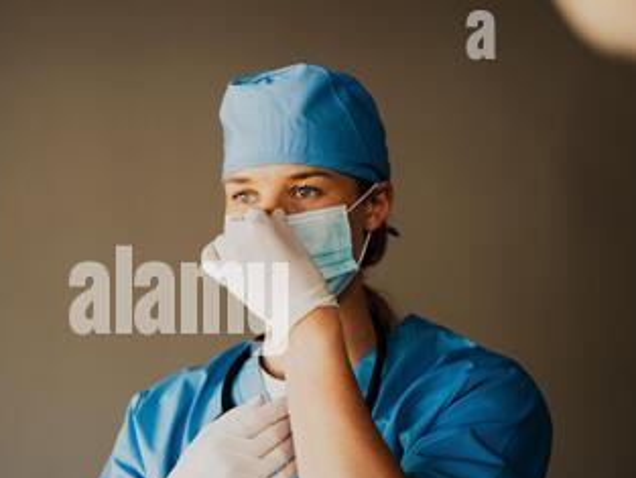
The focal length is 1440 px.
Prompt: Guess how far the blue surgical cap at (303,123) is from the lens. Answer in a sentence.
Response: The camera is 1.83 metres from the blue surgical cap at (303,123).

